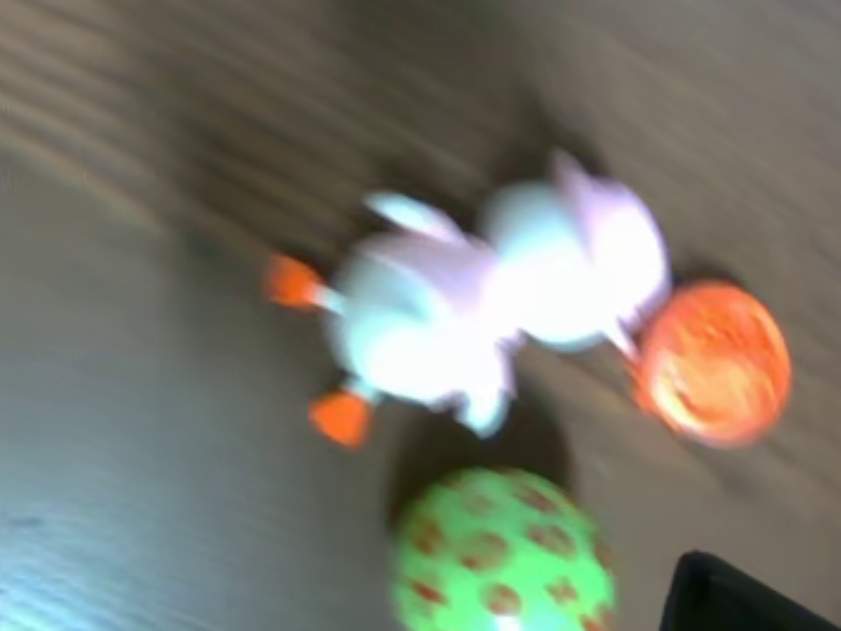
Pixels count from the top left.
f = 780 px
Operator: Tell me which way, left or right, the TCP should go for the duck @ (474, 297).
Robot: Right!
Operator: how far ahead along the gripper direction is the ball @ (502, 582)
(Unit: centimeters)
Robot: About 8.8 centimeters along the axis.
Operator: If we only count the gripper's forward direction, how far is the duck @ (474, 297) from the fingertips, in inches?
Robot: 5.7 inches in the pointing direction.
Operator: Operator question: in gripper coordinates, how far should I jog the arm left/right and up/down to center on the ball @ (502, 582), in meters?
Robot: To center the ball @ (502, 582) on the tool axis, the gripper moves 0.053 meters to the right and 0.086 meters down.
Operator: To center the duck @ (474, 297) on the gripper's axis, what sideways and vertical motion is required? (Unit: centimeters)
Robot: Move 5.0 centimeters to the right and 2.6 centimeters down.
